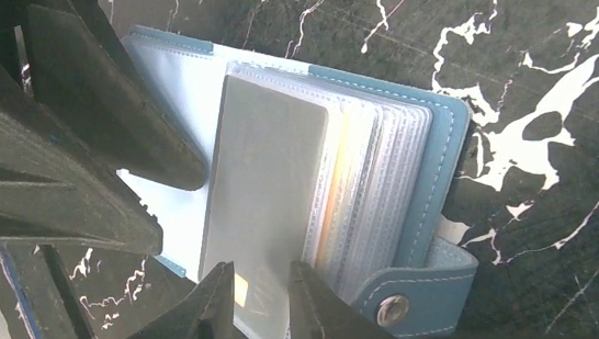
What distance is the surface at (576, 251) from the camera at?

12.5 cm

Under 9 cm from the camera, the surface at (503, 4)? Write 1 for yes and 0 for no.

0

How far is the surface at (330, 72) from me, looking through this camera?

16.3 cm

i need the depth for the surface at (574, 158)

12.4 cm

